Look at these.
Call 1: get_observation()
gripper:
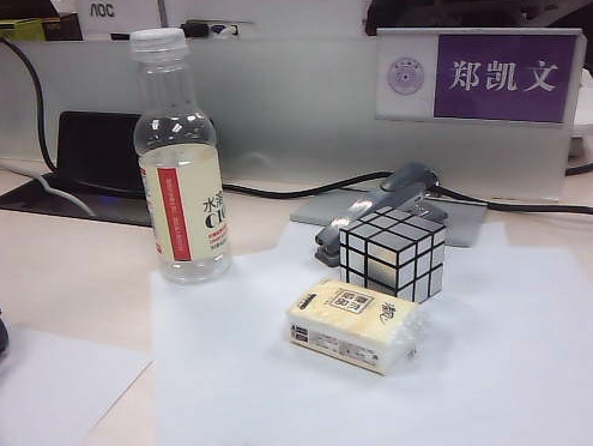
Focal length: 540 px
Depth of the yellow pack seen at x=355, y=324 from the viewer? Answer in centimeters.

35.6

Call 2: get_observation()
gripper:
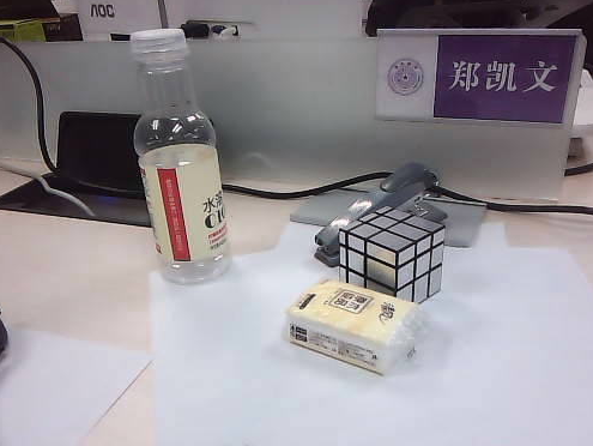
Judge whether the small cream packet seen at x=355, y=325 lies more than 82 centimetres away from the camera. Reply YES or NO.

NO

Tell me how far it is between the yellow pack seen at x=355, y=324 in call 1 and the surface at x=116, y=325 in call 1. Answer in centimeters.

18.9

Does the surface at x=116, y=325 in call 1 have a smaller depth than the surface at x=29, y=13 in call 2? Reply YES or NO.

YES

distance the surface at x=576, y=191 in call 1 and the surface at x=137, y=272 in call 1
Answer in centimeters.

46.3

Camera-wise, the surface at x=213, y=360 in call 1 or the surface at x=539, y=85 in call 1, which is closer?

surface at x=213, y=360 in call 1

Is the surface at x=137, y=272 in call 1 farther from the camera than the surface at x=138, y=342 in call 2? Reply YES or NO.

YES

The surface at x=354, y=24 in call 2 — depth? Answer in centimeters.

69.0

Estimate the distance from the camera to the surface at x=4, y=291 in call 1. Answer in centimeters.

47.3

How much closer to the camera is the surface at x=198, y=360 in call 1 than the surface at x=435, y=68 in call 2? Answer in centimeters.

17.0

